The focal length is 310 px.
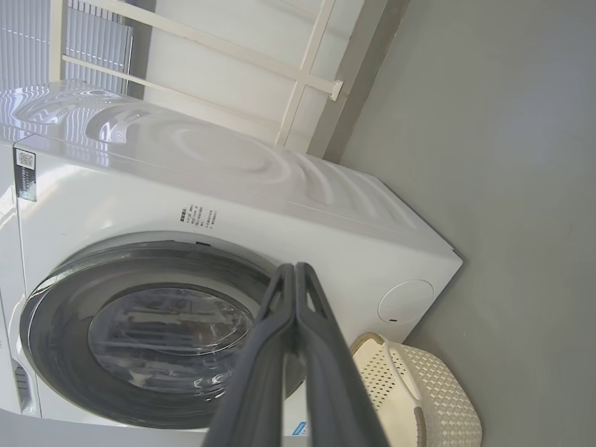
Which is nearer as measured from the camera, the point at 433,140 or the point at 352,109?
the point at 433,140

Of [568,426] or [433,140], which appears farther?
[433,140]

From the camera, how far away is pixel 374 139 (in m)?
0.871

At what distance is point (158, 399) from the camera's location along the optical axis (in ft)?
1.726

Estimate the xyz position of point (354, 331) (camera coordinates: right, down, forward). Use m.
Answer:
(0.099, 0.192, 0.540)

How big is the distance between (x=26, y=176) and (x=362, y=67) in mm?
868

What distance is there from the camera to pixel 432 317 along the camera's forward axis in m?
0.544

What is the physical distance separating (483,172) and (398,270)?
0.724 feet

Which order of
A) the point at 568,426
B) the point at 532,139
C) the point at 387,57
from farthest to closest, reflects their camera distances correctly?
the point at 387,57
the point at 532,139
the point at 568,426

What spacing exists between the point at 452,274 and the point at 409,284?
0.071 meters

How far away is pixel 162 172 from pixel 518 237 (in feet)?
1.584

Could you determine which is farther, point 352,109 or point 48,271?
point 352,109

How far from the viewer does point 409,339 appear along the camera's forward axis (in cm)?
57.6

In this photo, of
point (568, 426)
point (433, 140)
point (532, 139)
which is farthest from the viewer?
point (433, 140)

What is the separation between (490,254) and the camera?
1.529ft

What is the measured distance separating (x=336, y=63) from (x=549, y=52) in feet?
2.145

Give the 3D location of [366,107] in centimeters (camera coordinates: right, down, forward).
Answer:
(21.5, -36.5, 95.9)

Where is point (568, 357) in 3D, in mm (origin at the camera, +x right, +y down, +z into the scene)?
(301, 149, 337)

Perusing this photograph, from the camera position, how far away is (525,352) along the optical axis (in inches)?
15.18

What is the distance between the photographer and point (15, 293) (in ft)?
1.276

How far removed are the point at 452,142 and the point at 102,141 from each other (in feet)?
1.933

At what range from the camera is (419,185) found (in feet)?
2.152

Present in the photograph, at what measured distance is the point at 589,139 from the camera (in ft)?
1.191
